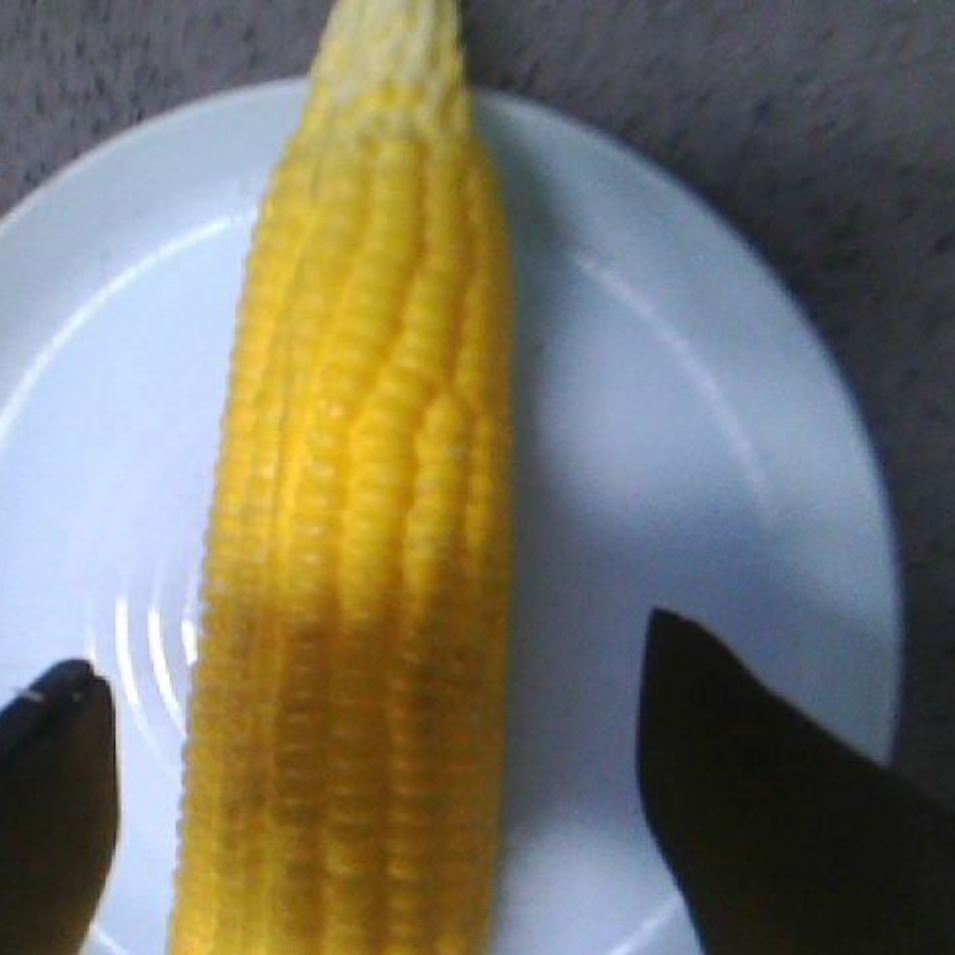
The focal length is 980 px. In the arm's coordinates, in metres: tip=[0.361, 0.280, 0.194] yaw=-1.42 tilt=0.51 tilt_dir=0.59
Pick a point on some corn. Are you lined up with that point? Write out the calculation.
Corn: pixel (345, 746)
Spot straight below the gripper: (408, 710)
Offset right in the image ~ -0.008 m
Offset up in the image ~ -0.004 m
Image right, in the arm's axes = (cos(yaw), sin(yaw)) = (cos(-1.42), sin(-1.42)) = (0.150, -0.989)
Image up, in the arm's axes = (-sin(yaw), cos(yaw)) = (0.989, 0.150)
Move = offset right * image right + offset up * image up = -0.008 * (0.150, -0.989) + (-0.004) * (0.989, 0.150) = (-0.005, 0.007) m
Target = tip + move = (0.361, 0.280) + (-0.005, 0.007) = (0.356, 0.287) m
Distance to move = sqrt((-0.005)**2 + 0.007**2) = 0.009 m
Lined up (within 0.02 m)? 0.009 < 0.02, so yes
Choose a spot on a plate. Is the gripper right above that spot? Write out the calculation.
Plate: pixel (26, 499)
Spot straight below the gripper: (408, 710)
Offset right in the image ~ -0.084 m
Offset up in the image ~ 0.033 m
Image right, in the arm's axes = (cos(yaw), sin(yaw)) = (cos(-1.42), sin(-1.42)) = (0.150, -0.989)
Image up, in the arm's axes = (-sin(yaw), cos(yaw)) = (0.989, 0.150)
Move = offset right * image right + offset up * image up = -0.084 * (0.150, -0.989) + 0.033 * (0.989, 0.150) = (0.020, 0.088) m
Target = tip + move = (0.361, 0.280) + (0.020, 0.088) = (0.381, 0.368) m
Distance to move = sqrt(0.020**2 + 0.088**2) = 0.090 m
Lined up (within 0.02 m)? 0.090 >= 0.02, so no
